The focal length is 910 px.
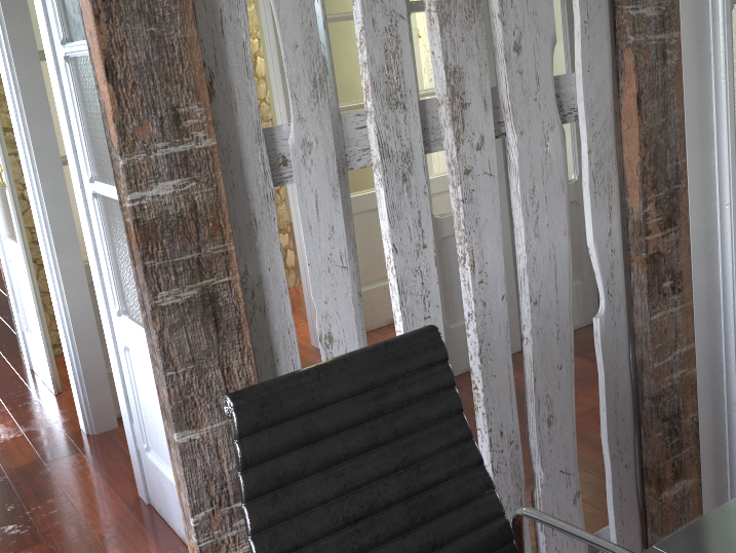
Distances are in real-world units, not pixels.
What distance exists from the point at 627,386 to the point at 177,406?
1.28m

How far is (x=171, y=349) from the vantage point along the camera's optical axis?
67.1 inches

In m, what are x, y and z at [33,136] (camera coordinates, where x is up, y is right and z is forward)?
(0.56, -1.32, 3.68)

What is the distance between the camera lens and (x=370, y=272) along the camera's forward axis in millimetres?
4785

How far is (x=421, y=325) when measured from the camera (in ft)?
6.71

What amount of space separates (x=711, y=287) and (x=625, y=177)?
0.45 metres

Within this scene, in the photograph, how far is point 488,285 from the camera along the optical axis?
213cm

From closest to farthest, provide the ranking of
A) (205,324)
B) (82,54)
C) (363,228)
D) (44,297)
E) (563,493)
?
(205,324)
(563,493)
(82,54)
(363,228)
(44,297)

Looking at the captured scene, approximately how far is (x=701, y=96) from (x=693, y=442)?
98 centimetres

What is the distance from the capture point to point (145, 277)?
65.1 inches

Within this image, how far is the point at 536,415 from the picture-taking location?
228cm

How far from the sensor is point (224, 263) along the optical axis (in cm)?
173

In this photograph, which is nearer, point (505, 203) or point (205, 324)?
point (205, 324)

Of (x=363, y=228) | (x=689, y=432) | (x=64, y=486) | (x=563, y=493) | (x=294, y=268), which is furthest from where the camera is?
(x=294, y=268)

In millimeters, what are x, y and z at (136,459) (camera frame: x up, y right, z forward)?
(-649, -821, 3314)

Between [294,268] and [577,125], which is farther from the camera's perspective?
[294,268]

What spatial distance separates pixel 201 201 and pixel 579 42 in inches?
40.8

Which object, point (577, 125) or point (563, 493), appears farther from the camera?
point (577, 125)

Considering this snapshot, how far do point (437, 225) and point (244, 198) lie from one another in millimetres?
2188

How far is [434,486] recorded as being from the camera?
1.64 metres

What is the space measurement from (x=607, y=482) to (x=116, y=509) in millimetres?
1798

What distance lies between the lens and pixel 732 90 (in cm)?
237

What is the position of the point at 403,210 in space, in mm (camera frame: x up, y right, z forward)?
(144, 79, 1970)
